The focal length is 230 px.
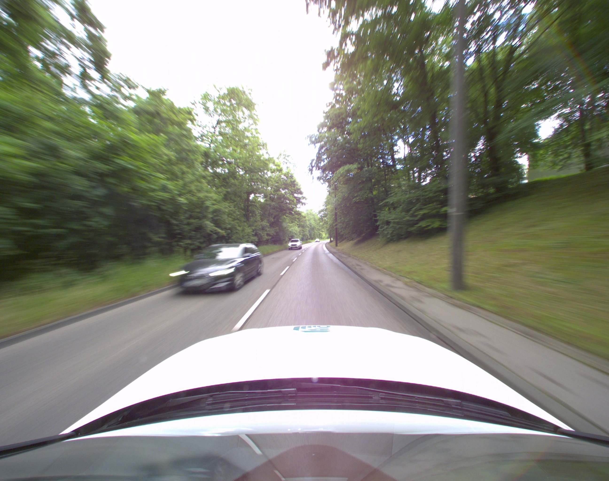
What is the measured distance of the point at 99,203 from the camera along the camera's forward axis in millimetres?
7057

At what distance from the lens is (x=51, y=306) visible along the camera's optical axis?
15.3ft

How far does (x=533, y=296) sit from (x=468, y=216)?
30.7 ft

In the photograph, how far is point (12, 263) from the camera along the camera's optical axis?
21.3 feet

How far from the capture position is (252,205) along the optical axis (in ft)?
92.7

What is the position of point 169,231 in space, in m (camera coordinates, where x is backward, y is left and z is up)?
(-10.87, 6.66, 0.36)

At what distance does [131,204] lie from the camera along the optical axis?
7880 millimetres

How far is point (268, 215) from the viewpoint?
33346mm

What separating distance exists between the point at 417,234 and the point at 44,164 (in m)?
15.9

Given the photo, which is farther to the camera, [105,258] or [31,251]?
[105,258]

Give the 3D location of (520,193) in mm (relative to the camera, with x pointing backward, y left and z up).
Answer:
(-11698, -10859, 2326)

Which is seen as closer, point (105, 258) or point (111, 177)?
point (111, 177)

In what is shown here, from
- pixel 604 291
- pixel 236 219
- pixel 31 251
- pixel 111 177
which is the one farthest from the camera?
pixel 236 219

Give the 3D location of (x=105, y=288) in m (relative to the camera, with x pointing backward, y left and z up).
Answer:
(-5.71, 5.09, -1.23)

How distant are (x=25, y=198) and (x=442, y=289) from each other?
1029cm

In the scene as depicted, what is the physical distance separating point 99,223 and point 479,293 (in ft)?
34.0

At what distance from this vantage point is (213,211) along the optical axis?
15.2 meters

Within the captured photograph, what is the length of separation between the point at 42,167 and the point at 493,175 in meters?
17.8

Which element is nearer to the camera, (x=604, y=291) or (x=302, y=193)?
(x=604, y=291)

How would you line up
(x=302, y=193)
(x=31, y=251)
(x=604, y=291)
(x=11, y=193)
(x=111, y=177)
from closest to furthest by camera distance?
1. (x=604, y=291)
2. (x=11, y=193)
3. (x=31, y=251)
4. (x=111, y=177)
5. (x=302, y=193)

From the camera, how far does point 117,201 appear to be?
7826 mm

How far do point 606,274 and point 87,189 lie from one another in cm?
1129

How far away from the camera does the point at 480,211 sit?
11.7 metres
